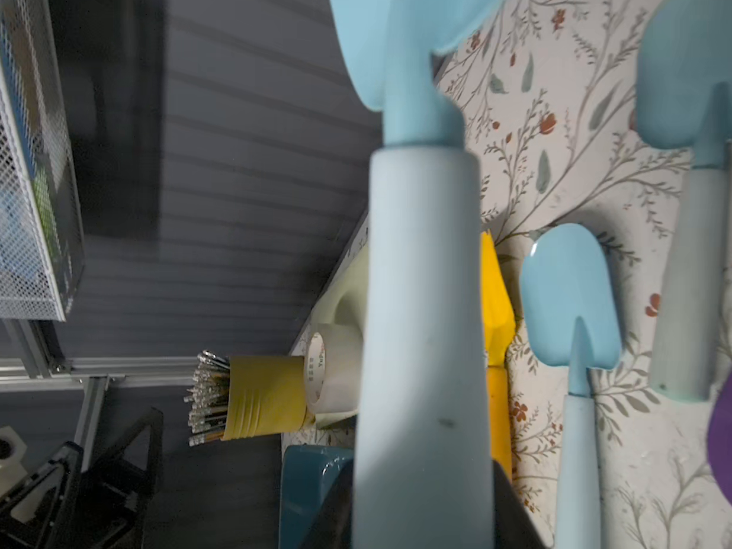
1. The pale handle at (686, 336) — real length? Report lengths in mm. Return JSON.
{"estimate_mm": 104}
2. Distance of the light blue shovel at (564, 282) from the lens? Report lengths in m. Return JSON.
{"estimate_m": 0.258}
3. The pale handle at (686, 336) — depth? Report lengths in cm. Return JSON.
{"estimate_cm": 18.6}
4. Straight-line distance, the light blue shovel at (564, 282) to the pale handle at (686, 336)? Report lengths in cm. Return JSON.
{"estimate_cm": 8.1}
